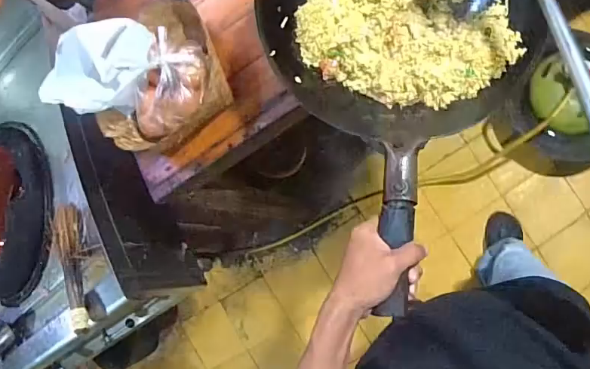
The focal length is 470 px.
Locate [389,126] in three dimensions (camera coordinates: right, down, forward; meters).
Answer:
(0.115, -0.071, 0.556)

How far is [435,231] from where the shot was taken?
1.353m

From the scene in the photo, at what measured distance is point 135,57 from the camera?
2.179ft

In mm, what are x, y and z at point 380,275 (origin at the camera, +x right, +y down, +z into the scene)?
(83, 92, 453)

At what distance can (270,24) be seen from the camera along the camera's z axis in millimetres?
556

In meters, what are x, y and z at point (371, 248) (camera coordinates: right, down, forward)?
(0.076, 0.065, 0.468)

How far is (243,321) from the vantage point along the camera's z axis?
1508 millimetres

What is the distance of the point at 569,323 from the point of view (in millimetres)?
435

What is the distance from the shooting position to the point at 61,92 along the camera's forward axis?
23.59 inches

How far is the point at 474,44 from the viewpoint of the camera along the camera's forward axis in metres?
0.526

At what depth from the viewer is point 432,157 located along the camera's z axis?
1362 mm

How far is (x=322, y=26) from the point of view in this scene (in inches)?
22.20
